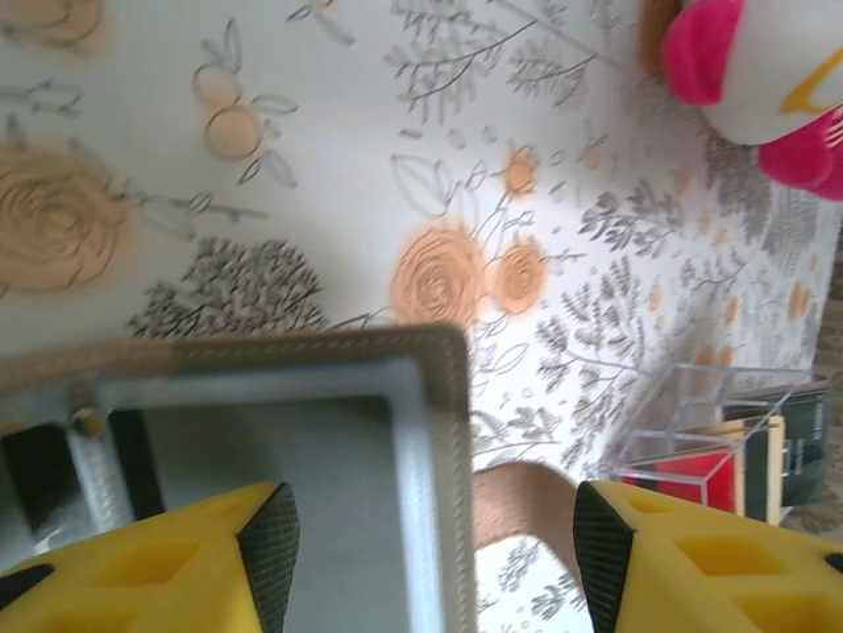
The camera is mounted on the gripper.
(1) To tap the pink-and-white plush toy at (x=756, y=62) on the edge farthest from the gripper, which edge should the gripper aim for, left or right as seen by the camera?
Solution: right
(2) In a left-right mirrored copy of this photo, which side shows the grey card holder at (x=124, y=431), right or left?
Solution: right
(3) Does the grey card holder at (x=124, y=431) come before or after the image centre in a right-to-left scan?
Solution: after
